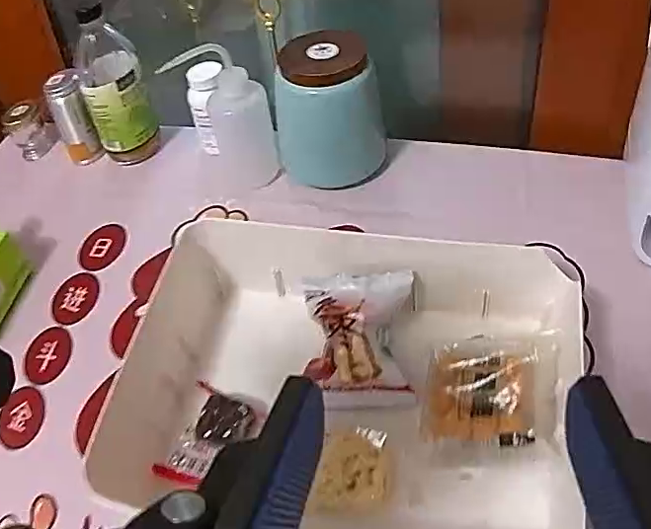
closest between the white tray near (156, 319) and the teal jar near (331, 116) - the white tray
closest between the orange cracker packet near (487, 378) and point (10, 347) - the orange cracker packet near (487, 378)
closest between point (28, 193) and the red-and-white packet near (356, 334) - the red-and-white packet near (356, 334)
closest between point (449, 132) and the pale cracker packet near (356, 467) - the pale cracker packet near (356, 467)
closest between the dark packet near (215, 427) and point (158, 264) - the dark packet near (215, 427)
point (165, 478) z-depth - 433 millimeters
